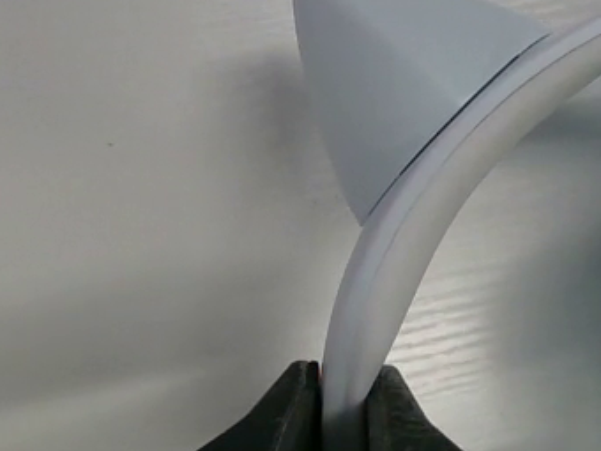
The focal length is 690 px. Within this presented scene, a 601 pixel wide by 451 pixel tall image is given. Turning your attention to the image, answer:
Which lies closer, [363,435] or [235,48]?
[363,435]

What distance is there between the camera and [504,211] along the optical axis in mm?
190

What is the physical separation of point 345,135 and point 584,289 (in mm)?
105

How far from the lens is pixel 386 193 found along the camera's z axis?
12.4 cm

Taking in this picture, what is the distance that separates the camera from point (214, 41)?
0.577ft

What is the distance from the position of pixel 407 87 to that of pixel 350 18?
18mm

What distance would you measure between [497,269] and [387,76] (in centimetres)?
9.0

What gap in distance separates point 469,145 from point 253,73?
0.254 ft

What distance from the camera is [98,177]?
0.177m

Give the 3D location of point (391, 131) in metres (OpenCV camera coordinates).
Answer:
(0.016, -0.016, 0.123)

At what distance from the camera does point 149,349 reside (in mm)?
185

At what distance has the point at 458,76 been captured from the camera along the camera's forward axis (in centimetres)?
11.8

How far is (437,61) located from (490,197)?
0.078m

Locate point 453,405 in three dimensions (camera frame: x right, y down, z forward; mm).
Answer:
(45, 53, 198)

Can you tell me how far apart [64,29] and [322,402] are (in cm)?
10.8

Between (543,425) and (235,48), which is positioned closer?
(235,48)

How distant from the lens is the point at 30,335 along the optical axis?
18.1 cm

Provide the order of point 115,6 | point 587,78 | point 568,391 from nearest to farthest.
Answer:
1. point 587,78
2. point 115,6
3. point 568,391

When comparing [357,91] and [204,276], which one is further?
[204,276]

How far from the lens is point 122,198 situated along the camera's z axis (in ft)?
0.587

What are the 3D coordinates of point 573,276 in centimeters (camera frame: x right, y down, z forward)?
(8.0, 1.5, 19.6)

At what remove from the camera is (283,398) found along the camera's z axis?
0.118 meters

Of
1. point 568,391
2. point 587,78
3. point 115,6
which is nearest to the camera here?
point 587,78
